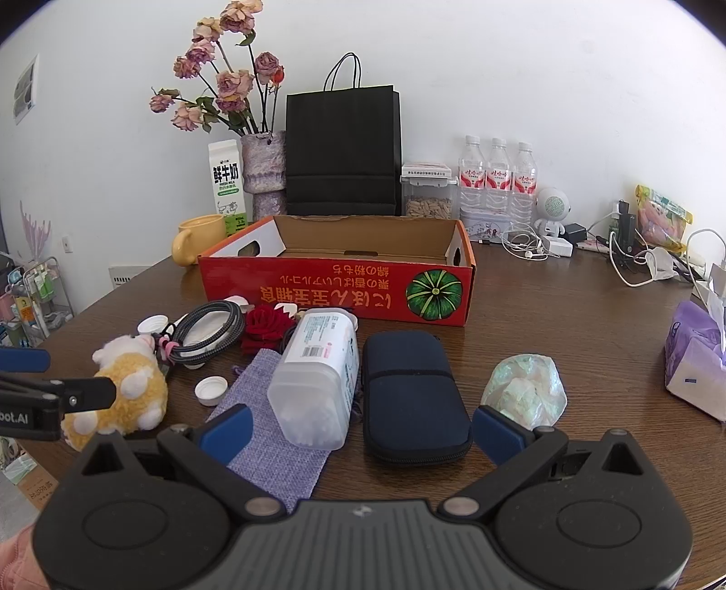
deeper of the spot at pixel [643, 218] and the spot at pixel [152, 349] ... spot at pixel [643, 218]
the spot at pixel [553, 406] depth value (m) ... 0.187
distance from camera to the spot at pixel [356, 449] (m) ... 0.225
the spot at pixel [254, 144] distance from viewpoint (m) ... 0.667
line length the spot at pixel [592, 364] to the spot at pixel [643, 218] (m) ... 0.629
depth difference (the spot at pixel [128, 139] farther than the spot at pixel [592, 364]) (m) ... 0.549
